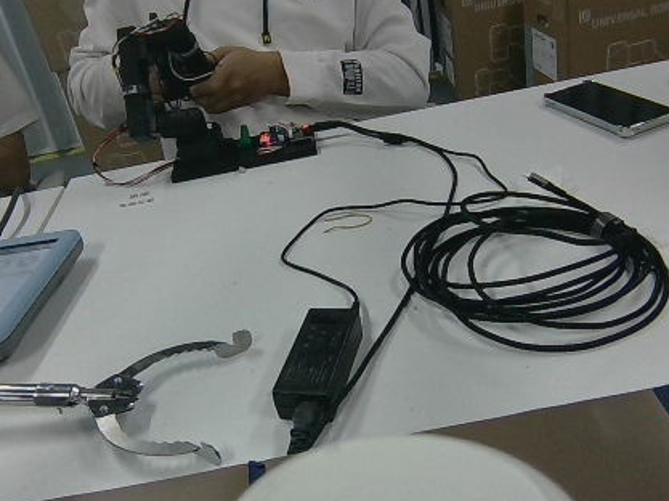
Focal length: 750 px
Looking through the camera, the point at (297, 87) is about 117.7 cm away.
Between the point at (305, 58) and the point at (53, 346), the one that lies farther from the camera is the point at (305, 58).
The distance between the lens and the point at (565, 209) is 72.4 cm.
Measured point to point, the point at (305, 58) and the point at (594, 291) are 71.0 cm apart.
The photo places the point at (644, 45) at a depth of 246.2 cm.
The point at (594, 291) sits 62.1 cm from the camera.
